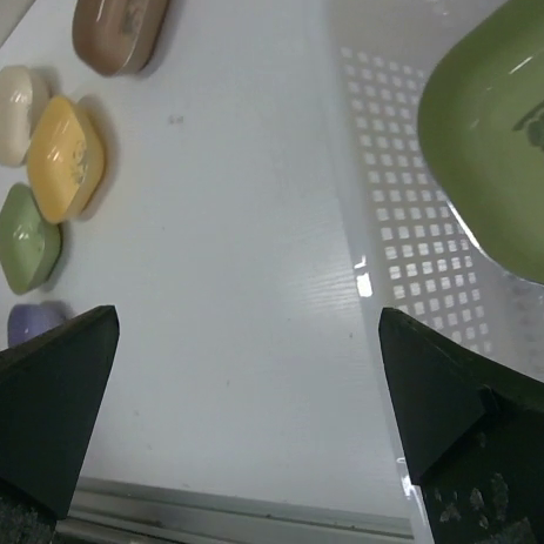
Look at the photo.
TCP to the green plate at 536,156 along tool axis (metres)	0.12
required lateral move for the green plate at 536,156	right
